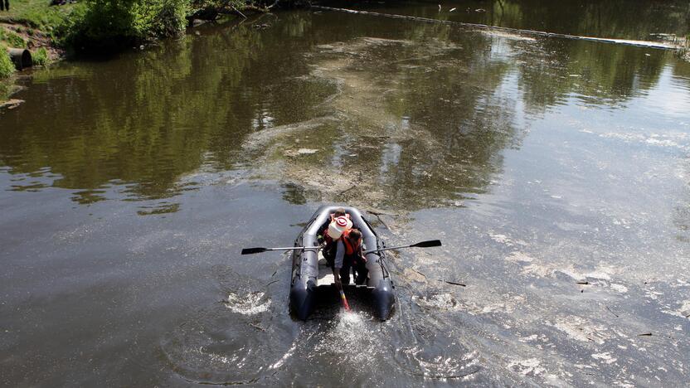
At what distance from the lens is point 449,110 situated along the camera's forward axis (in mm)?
16188

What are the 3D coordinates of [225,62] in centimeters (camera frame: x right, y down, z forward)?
(-472, -517, 2166)

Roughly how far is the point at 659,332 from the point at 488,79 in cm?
1405

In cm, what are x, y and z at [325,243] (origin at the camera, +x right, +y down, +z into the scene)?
(-28, 72, 803)

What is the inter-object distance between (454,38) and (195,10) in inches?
537

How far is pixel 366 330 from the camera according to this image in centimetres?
696

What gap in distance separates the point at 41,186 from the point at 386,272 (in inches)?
286

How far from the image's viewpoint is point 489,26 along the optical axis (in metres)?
32.0

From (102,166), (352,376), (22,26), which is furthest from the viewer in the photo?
(22,26)

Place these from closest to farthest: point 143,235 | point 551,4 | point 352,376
point 352,376, point 143,235, point 551,4

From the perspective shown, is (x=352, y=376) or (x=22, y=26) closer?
(x=352, y=376)

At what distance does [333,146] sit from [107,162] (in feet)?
16.6

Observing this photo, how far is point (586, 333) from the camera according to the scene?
7246mm

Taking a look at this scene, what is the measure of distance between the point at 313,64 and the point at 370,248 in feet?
48.4

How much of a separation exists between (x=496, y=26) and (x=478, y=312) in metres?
27.7

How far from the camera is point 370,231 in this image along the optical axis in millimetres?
8523

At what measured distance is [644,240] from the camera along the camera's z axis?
964cm

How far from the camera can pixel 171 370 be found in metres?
6.41

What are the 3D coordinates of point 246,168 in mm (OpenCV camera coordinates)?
(-2132, -549, 11938)

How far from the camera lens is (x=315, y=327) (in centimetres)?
700

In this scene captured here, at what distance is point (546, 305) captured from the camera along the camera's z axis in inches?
306

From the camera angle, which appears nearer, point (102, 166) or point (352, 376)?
point (352, 376)

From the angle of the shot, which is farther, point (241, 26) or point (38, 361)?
point (241, 26)
